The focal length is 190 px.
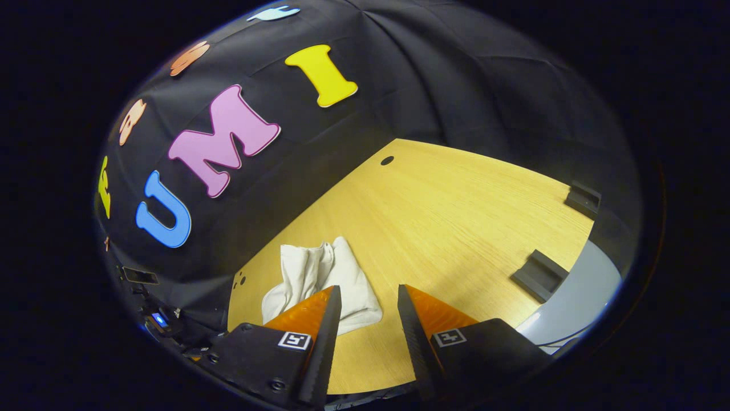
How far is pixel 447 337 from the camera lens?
0.059 metres

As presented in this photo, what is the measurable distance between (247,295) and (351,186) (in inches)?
26.82

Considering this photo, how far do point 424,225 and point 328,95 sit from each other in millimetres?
577

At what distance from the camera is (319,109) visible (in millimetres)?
538

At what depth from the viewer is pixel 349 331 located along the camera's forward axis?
0.261 metres

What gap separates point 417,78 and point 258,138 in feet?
2.248

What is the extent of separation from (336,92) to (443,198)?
545 mm

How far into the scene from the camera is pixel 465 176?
1.270ft

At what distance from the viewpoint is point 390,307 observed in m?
0.266

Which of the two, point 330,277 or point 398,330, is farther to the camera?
point 330,277

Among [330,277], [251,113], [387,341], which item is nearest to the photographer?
[387,341]

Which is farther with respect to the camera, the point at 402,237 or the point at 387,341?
the point at 402,237

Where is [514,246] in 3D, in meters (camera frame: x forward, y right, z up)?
(0.212, 0.232, -0.064)

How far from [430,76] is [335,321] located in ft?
2.807

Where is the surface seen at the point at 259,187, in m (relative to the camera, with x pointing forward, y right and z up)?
(0.601, -0.401, 0.096)

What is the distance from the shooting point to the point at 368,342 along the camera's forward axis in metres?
0.230

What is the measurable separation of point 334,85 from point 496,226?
2.223 feet

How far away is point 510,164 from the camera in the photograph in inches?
12.31

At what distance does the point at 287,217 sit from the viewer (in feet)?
2.382

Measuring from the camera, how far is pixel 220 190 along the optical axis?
51.5 centimetres

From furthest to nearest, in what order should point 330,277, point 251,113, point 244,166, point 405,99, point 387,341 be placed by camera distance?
point 405,99
point 244,166
point 251,113
point 330,277
point 387,341

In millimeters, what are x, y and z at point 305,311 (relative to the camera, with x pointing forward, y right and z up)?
(97, -39, -74)

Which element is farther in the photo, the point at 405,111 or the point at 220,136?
the point at 405,111
